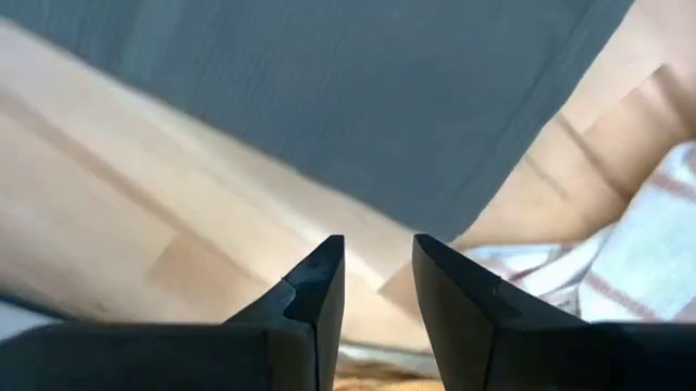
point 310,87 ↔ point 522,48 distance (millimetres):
95
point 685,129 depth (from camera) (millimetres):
164
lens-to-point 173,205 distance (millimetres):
188
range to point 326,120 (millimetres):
168
